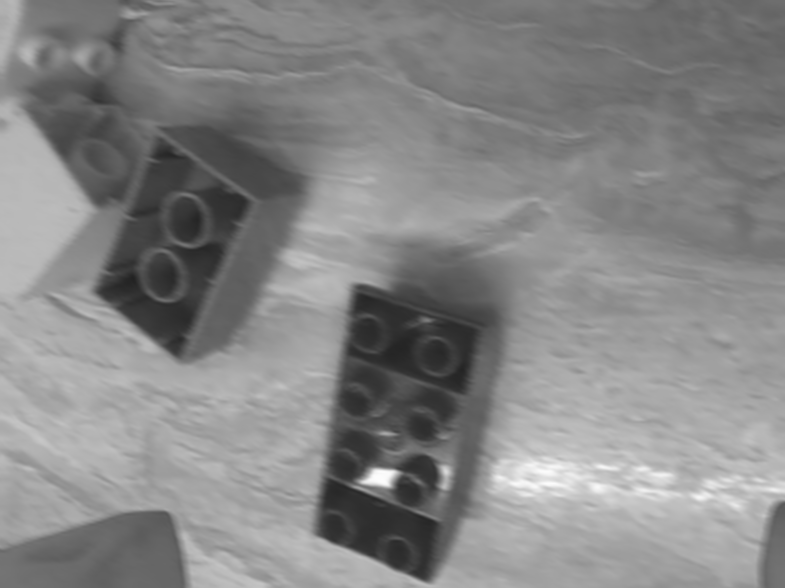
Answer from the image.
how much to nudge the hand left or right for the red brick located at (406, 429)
For the fingers to line up with the red brick located at (406, 429), the hand should shift 0.014 meters left.
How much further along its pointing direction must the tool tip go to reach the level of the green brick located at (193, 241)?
The approach depth from the fingertips to the green brick located at (193, 241) is about 0.098 meters.
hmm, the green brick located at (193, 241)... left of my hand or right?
The green brick located at (193, 241) is positioned to the gripper's left.
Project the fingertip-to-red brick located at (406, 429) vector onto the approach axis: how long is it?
The approach-axis offset between the TCP and the red brick located at (406, 429) is 0.072 meters.
